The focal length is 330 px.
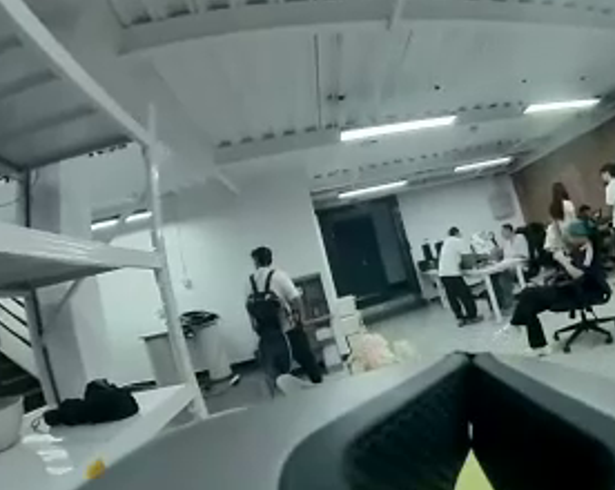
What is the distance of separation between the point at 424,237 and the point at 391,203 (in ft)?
2.919

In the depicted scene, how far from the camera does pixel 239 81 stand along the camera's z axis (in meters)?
2.748

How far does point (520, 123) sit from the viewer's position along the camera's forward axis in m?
3.858

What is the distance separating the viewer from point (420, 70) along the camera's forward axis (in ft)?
9.097

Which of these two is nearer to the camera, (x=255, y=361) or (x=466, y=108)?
(x=466, y=108)

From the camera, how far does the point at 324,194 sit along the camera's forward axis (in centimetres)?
514.1

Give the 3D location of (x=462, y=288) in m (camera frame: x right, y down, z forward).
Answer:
(2.125, 0.678, 4.459)

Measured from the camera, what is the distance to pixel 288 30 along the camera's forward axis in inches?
74.16

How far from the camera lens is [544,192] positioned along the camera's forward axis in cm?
430.0

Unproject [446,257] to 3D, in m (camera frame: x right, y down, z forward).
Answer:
(1.893, 0.210, 4.457)

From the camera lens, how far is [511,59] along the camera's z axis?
255.2 cm

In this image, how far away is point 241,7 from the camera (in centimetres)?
187.7

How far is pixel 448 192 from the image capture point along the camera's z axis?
4.823 metres

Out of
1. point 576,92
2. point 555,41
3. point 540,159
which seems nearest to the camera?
point 555,41

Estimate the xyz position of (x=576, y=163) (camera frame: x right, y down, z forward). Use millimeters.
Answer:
(3990, -1198, 3885)

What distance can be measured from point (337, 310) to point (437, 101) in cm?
322.1

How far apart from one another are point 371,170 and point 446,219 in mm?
1376

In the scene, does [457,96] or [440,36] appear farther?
[457,96]

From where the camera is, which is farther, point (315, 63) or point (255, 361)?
point (255, 361)

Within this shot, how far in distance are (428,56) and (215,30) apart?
5.865 feet

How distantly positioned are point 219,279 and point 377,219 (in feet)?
8.139

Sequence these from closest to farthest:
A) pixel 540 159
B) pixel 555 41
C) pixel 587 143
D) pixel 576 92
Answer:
pixel 555 41, pixel 576 92, pixel 587 143, pixel 540 159

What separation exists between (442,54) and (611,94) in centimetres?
320.0
